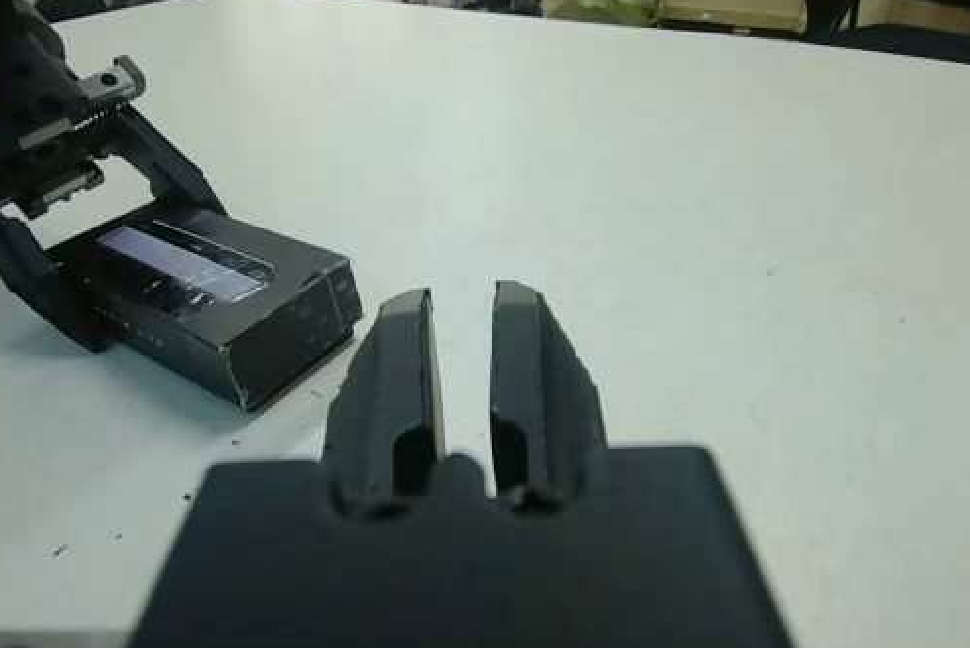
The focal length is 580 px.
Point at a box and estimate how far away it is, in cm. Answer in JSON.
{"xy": [241, 306], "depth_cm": 18.2}
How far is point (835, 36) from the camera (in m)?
1.692
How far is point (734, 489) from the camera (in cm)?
15.2
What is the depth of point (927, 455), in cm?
15.9
